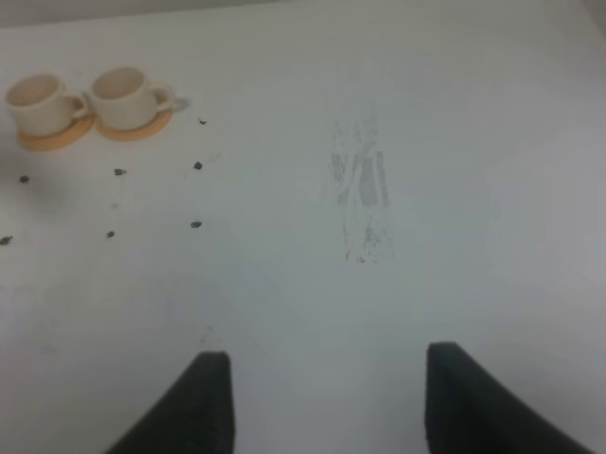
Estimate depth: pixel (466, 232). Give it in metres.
0.443
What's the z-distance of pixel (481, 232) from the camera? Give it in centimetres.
44.2
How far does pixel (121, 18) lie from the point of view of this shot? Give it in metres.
0.706
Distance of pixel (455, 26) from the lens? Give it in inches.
24.9
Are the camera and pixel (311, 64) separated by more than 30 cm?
Yes
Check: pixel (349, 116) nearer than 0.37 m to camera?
No
